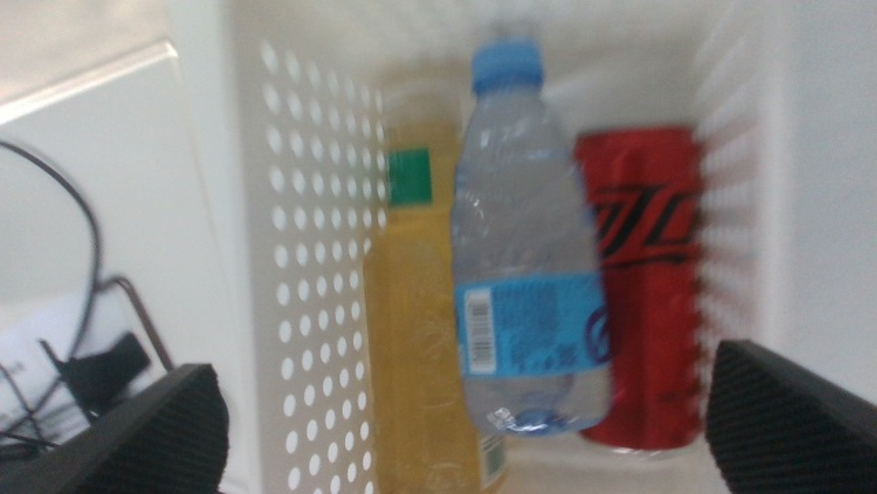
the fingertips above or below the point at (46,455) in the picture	above
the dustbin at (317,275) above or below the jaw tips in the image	above
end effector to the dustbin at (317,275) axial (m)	0.149
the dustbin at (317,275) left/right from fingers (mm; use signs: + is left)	+57
